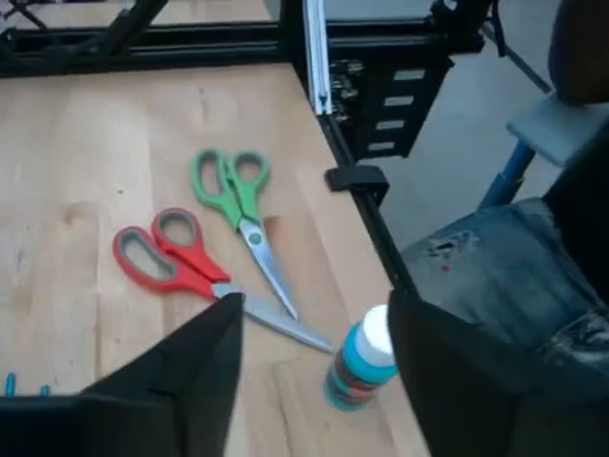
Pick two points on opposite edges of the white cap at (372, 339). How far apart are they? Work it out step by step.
Actual size ≈ 2.9 cm
Opposite edges: (368, 311), (376, 365)
Size in pixels = √((376 - 368)² + (365 - 311)²) = 55 px
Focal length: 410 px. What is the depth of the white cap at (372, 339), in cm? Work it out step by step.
Depth = focal length · actual size / size in pixels = 410 · 2.9 / 55 = 21.6 cm
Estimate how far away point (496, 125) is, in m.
1.738
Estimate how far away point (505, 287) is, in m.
0.543
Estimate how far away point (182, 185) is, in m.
0.388
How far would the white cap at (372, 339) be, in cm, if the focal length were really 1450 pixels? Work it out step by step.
Depth = focal length · actual size / size in pixels = 1450 · 2.9 / 55 = 76.5 cm
